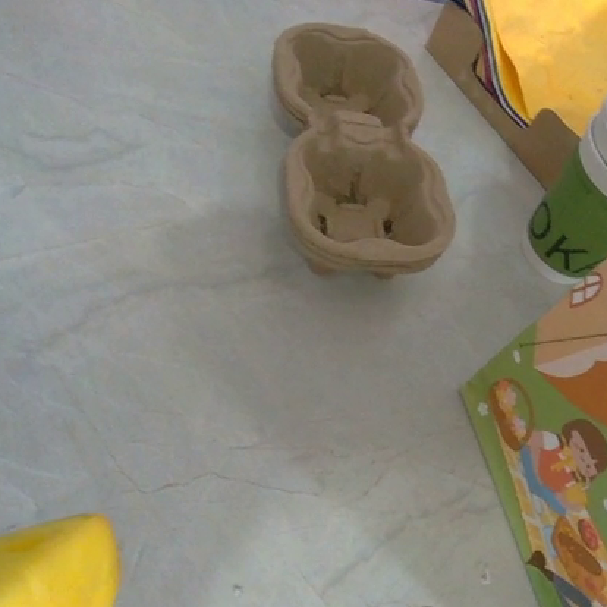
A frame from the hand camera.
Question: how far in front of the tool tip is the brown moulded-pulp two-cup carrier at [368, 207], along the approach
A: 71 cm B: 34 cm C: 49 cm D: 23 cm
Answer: B

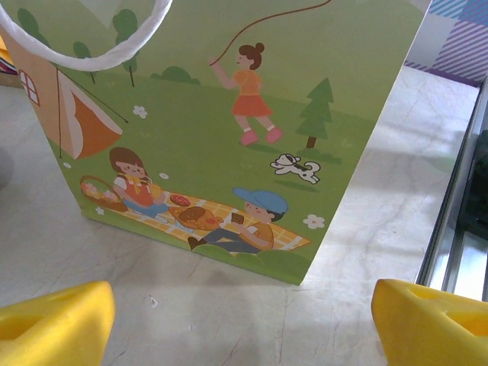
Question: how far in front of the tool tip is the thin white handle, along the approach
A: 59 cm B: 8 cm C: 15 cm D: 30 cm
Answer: B

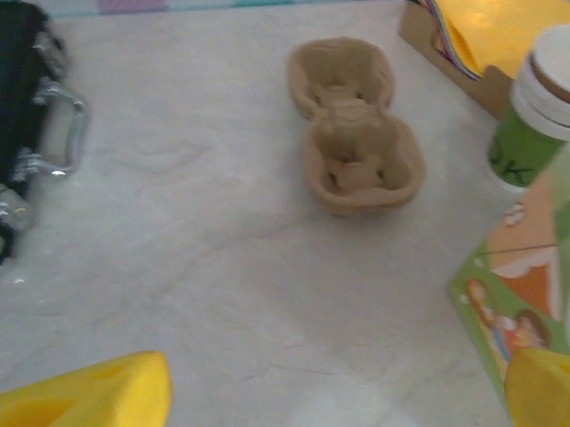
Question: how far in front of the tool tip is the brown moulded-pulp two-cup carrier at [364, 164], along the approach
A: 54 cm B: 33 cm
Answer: B

